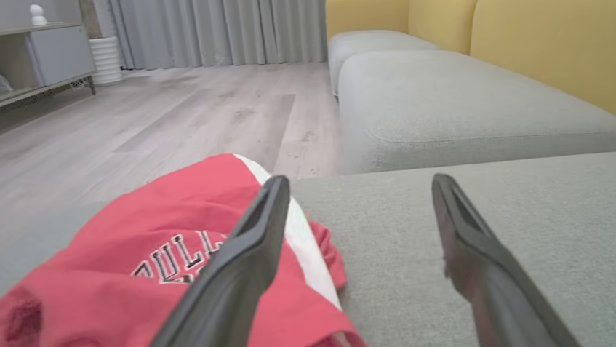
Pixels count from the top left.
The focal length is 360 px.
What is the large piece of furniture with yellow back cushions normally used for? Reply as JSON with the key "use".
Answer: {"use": "sitting or lounging"}
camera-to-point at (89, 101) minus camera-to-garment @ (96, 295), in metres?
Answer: 2.31
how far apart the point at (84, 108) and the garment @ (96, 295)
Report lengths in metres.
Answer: 2.52
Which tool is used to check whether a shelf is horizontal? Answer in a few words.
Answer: A spirit level
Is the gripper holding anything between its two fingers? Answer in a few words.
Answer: No, nothing between them
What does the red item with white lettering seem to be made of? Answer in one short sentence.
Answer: It seems to be made of soft fabric.
